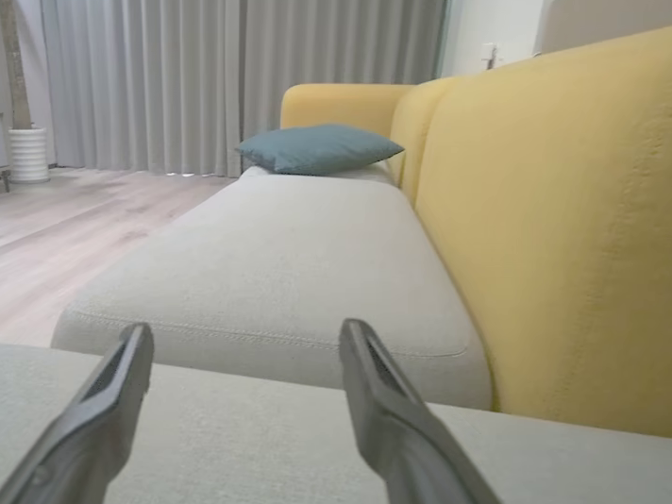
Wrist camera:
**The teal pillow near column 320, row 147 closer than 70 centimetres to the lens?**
No

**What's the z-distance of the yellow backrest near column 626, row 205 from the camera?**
44.3 centimetres

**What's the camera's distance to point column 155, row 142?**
368.7 centimetres

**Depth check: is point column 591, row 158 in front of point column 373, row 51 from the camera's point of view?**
Yes

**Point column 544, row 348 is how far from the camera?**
51.4 centimetres

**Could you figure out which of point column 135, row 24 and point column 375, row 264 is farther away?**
Point column 135, row 24

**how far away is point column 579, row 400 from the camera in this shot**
48.7 centimetres

